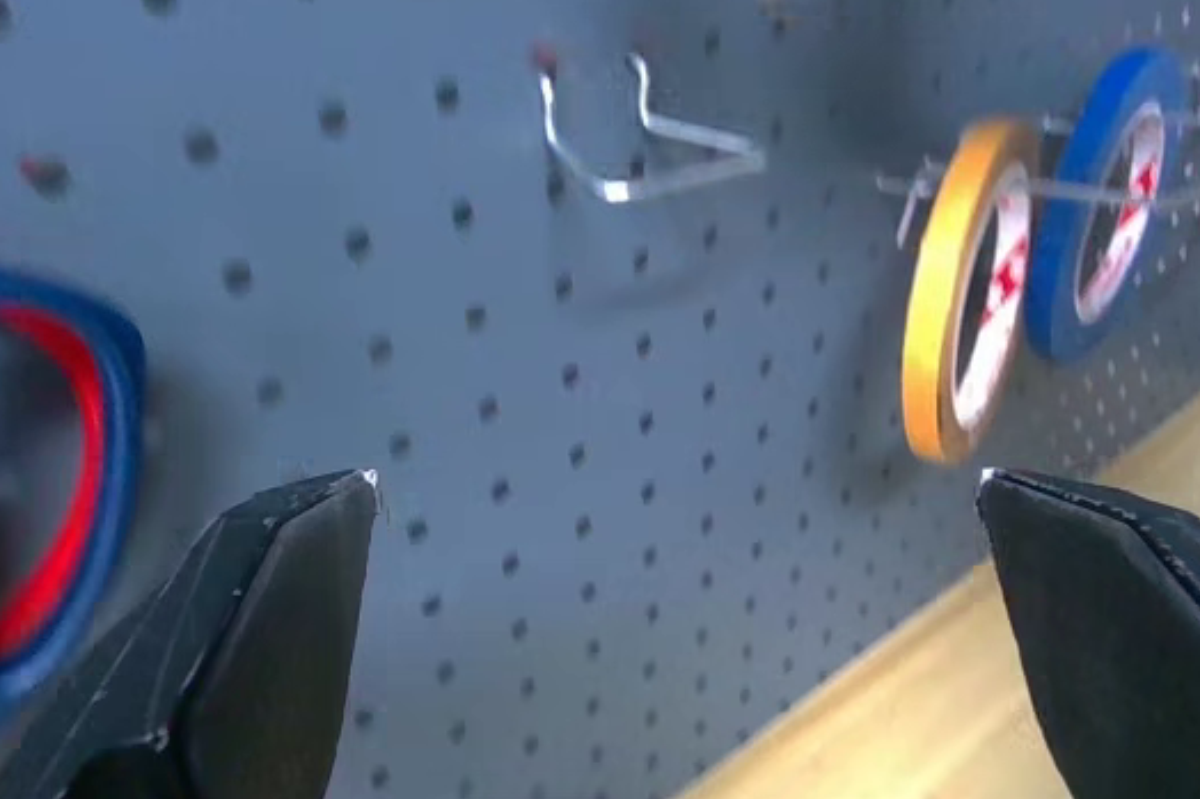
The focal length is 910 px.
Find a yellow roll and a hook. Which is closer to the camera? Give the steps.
Yellow roll: at (951, 401), depth ≈ 27.7 cm
Hook: at (740, 156), depth ≈ 23.3 cm
Depths: 23.3 < 27.7
Closer to the camera: hook
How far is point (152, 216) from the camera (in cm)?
15.4
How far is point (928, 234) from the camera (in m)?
0.255
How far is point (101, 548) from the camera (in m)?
0.151
